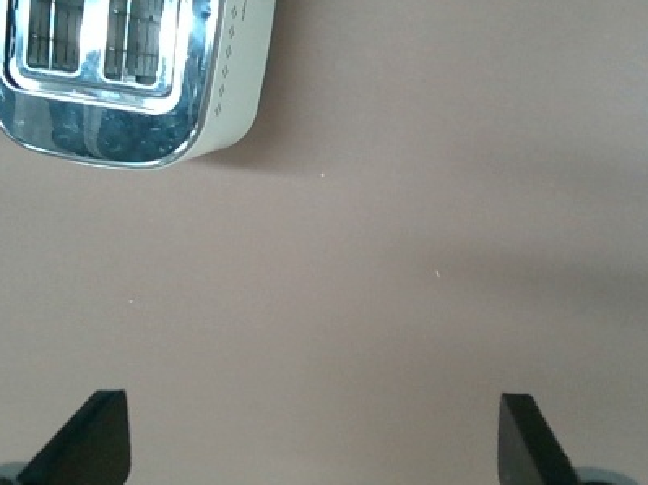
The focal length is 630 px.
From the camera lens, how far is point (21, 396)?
0.666 m

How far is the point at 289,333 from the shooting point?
2.022 ft

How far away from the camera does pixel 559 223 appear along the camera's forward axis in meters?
0.562

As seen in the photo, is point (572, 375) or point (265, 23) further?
point (572, 375)

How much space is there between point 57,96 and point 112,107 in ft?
0.127

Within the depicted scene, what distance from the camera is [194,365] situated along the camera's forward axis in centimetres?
63.6

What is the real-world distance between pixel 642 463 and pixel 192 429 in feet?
1.440

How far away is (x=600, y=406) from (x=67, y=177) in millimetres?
552

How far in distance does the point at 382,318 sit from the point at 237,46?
28.9cm

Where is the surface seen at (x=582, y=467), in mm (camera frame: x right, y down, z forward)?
(246, 214, 603)

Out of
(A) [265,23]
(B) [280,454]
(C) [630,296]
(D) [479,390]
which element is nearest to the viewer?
(A) [265,23]

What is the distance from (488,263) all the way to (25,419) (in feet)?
1.619

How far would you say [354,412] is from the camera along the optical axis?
62.6cm

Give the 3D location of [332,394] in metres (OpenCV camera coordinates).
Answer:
(0.009, 0.147, 0.625)

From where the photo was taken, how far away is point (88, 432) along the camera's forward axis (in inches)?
5.39

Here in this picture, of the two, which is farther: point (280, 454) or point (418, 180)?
point (280, 454)

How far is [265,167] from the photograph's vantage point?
584mm

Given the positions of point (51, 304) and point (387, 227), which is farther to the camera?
point (51, 304)

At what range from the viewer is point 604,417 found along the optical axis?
597 mm

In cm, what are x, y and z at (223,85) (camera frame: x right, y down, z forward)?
(-6.9, -10.9, 43.2)

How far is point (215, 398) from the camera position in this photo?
64.0cm

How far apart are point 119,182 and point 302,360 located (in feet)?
0.804

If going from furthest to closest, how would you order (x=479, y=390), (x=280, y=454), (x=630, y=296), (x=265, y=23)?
(x=280, y=454)
(x=479, y=390)
(x=630, y=296)
(x=265, y=23)
